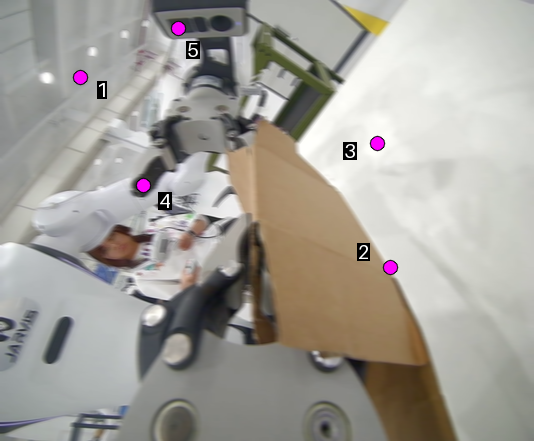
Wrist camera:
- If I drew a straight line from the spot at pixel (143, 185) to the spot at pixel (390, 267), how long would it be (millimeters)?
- approximately 307 millimetres
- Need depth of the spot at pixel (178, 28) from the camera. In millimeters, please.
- approximately 139 millimetres
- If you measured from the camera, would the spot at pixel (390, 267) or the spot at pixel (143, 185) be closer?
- the spot at pixel (143, 185)
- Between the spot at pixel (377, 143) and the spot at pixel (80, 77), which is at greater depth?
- the spot at pixel (80, 77)
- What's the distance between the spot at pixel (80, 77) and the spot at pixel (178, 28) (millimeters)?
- approximately 5993 millimetres
